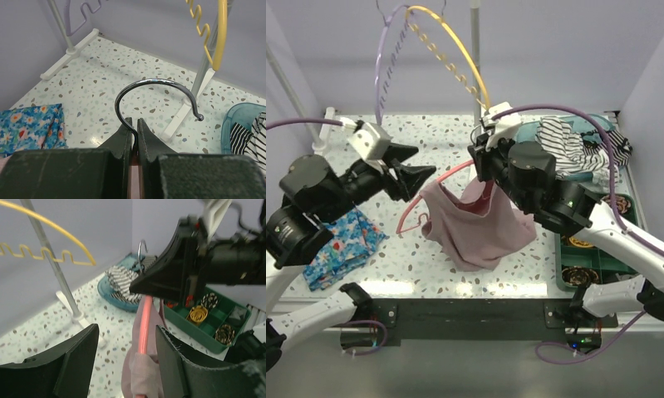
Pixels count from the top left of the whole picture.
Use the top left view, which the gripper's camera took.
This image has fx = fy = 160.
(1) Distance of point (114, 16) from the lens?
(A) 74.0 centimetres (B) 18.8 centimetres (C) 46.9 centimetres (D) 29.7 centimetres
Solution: A
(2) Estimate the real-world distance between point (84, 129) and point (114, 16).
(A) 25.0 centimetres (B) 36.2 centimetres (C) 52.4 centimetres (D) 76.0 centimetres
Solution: C
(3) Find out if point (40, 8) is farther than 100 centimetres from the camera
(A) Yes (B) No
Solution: B
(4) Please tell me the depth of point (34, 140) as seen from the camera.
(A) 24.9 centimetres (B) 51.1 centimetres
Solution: B
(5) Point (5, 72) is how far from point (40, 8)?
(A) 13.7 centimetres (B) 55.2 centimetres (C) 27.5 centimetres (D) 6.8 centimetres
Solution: C
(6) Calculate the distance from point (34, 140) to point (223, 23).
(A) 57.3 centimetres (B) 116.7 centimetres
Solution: A
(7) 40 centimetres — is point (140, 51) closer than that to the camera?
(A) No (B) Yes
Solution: A
